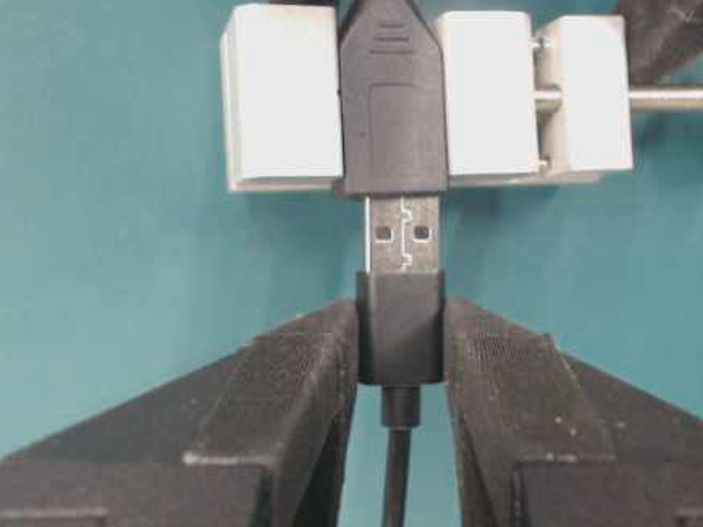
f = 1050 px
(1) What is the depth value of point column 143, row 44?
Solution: ~18.4 cm
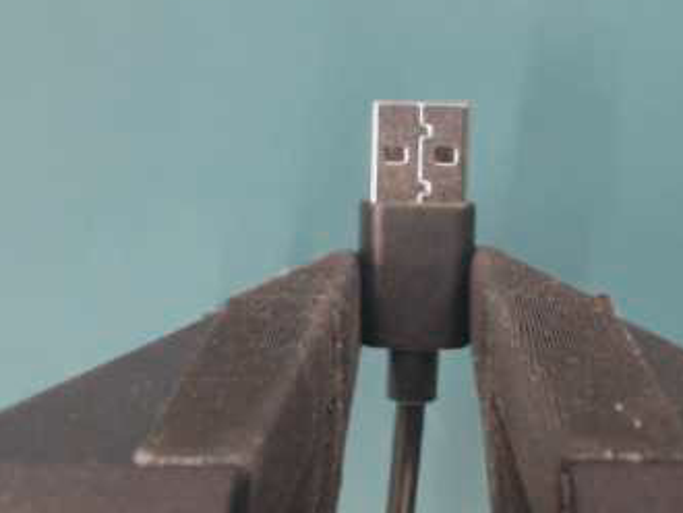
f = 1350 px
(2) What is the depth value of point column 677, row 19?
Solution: ~20.9 cm
